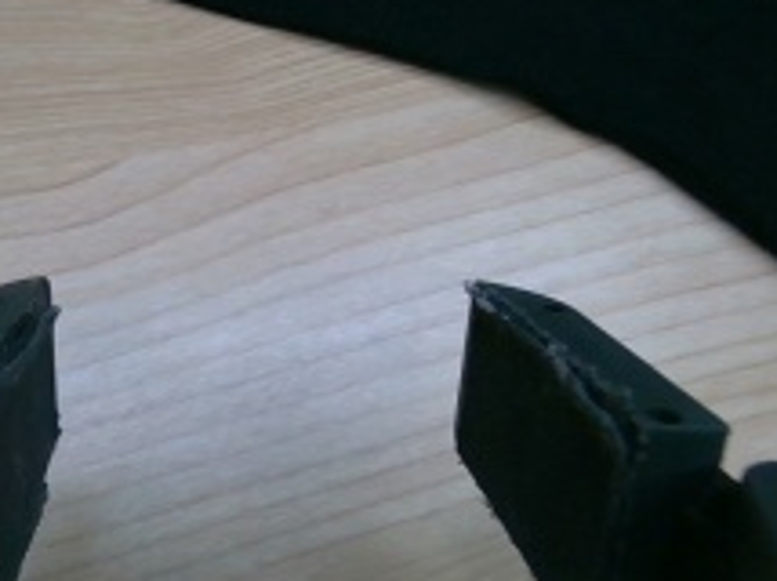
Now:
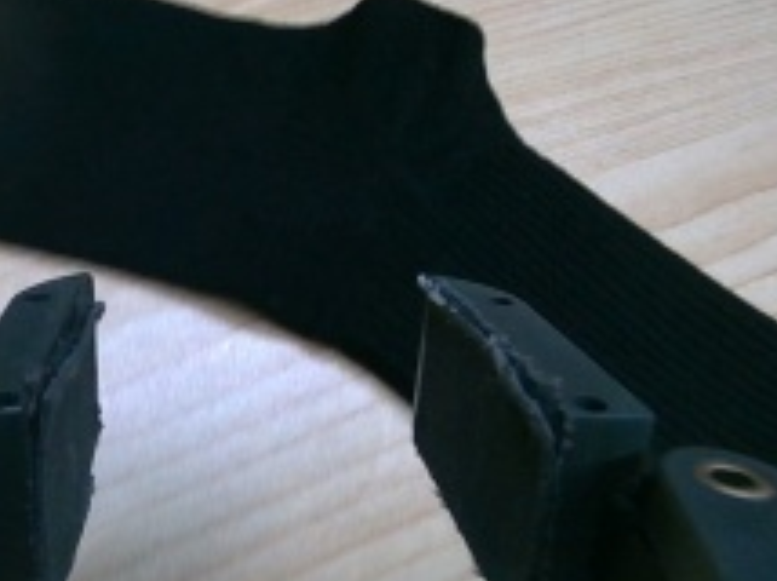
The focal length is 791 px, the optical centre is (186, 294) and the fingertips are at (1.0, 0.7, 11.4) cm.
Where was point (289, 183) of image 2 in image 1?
[564, 4]
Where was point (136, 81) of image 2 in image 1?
out of view
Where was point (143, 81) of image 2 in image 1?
out of view
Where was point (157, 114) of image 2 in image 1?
out of view
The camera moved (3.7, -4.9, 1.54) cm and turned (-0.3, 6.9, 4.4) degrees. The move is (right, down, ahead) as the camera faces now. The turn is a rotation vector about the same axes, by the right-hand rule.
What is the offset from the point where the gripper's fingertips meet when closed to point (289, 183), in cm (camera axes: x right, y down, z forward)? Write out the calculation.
Match in image 1: (564, 4)
Lens distortion: small
Corrected for the turn = (564, 4) rotated by (0.3, -6.9, -4.4) degrees = (432, -11)
Parallax in y = -11 - 183 = -194 px
Pixels from centre = -11 - 294 = -305 px
Depth = (focal length · move down - pixels from centre · move ahead) / parallax = (791 · (-4.9) - (-305) · 1.54) / (-194) = (-3875.9 - (-469.7)) / (-194) = -3406.2 / (-194) = 17.6 cm
Right of the camera = (x - centre x) · depth / focal length = (289 - 186) · 17.6 / 791 = 2.3 cm
Down from the camera = (y - centre y) · depth / focal length = (183 - 294) · 17.6 / 791 = -2.5 cm
From the fingertips = (right, down, depth) - fingertips = (2.3, -2.5, 17.6) - (1.0, 0.7, 11.4) = (1.3, -3.2, 6.2) cm
Would closing now pinch that exact spot? no
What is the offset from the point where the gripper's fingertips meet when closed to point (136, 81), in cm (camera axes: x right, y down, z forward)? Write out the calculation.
Match in image 1: out of view, so can't triangulate
Estimated depth ≈ 18.5 cm
Right of the camera = (x - centre x) · depth / focal length = (136 - 186) · 18.5 / 791 = -1.2 cm
Down from the camera = (y - centre y) · depth / focal length = (81 - 294) · 18.5 / 791 = -5.0 cm
From the fingertips = (right, down, depth) - fingertips = (-1.2, -5.0, 18.5) - (1.0, 0.7, 11.4) = (-2.2, -5.7, 7.1) cm
Would closing now pinch that exact spot? no
